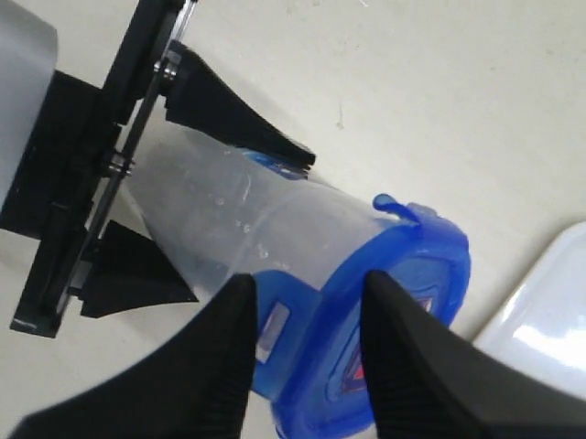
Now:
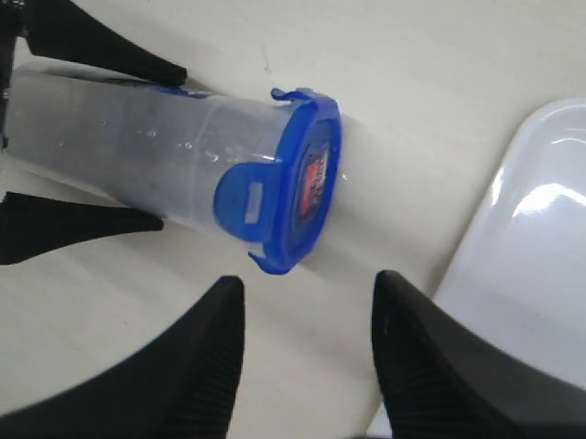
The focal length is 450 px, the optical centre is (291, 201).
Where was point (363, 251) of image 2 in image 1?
hidden
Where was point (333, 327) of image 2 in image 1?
hidden
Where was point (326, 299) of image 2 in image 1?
hidden
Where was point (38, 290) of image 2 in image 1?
hidden
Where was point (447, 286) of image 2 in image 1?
hidden
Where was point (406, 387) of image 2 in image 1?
on the gripper
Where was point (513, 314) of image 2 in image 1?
hidden
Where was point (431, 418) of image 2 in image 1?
on the gripper
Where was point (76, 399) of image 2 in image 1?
on the gripper
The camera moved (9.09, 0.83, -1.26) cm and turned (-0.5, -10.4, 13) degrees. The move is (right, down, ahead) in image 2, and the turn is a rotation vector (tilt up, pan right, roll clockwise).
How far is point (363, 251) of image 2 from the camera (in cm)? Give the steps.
Match in image 1: hidden, so can't triangulate
Depth by eye ≈ 26.6 cm
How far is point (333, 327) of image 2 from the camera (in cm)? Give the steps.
Match in image 1: hidden, so can't triangulate
Depth by eye ≈ 27.3 cm
